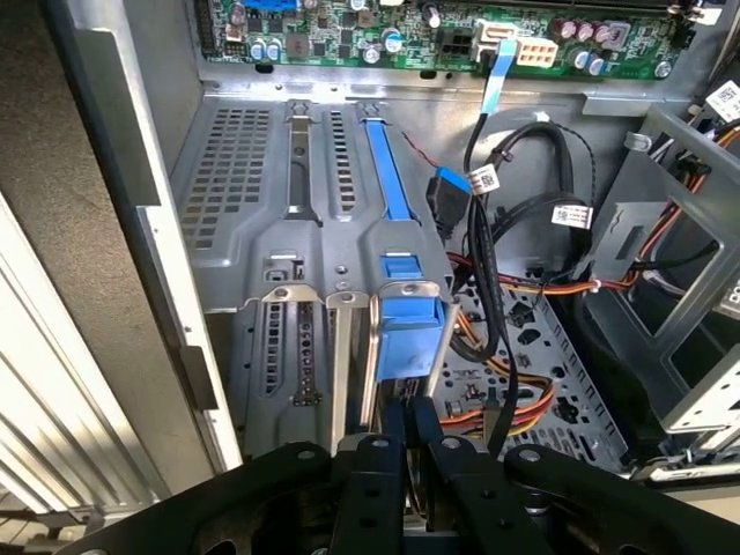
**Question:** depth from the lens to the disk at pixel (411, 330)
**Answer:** 0.146 metres.

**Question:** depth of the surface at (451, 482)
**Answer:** 0.094 metres.

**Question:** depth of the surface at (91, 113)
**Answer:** 0.075 metres.

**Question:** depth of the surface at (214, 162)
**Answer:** 0.189 metres.

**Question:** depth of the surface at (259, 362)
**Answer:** 0.253 metres.

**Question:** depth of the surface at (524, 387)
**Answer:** 0.278 metres.

